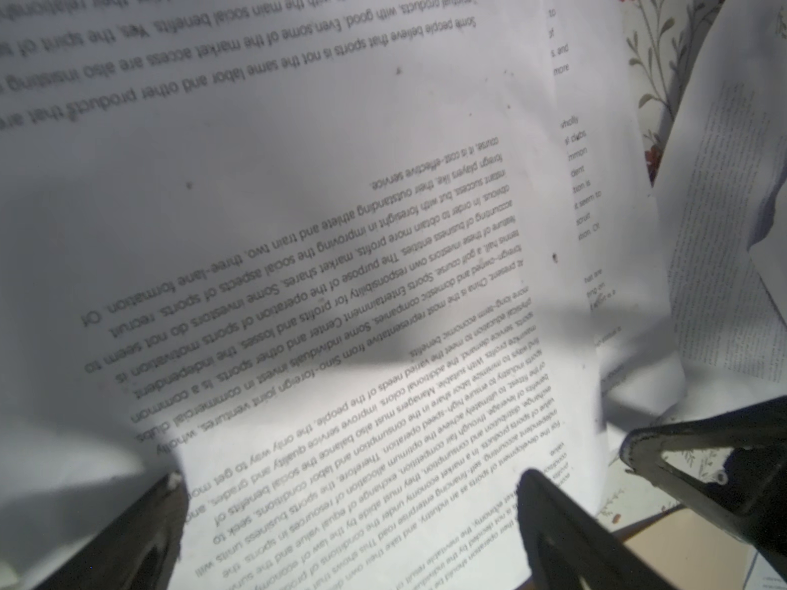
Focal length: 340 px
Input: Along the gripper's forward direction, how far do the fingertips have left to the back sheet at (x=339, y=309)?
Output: 0.034 m.
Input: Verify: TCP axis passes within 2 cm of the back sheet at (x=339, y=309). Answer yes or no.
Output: No.
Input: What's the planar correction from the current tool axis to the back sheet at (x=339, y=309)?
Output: Left 0.003 m, up 0.036 m.
